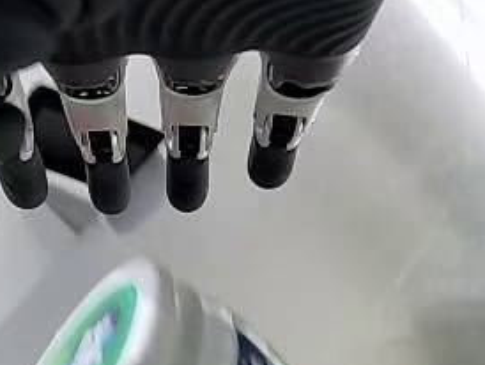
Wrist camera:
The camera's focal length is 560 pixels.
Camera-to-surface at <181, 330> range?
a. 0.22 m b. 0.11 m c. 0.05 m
b
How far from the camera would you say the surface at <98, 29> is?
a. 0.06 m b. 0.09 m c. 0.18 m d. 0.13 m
b
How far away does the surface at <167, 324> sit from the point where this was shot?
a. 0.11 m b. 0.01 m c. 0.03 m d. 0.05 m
a
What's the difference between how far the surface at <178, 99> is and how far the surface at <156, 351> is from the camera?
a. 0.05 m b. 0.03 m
a
